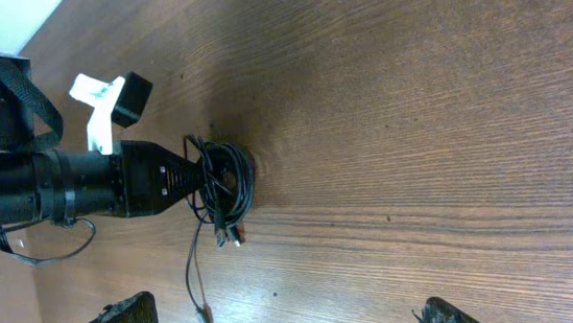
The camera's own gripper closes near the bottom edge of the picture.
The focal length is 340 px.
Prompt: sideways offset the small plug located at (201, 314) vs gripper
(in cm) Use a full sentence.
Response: To be in line with the small plug located at (201, 314), the fingertips should slide 12 centimetres to the left.

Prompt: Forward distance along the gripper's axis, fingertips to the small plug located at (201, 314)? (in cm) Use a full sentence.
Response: The forward offset of the small plug located at (201, 314) from the gripper's fingertips along the gripper's pointing direction is 25 centimetres.

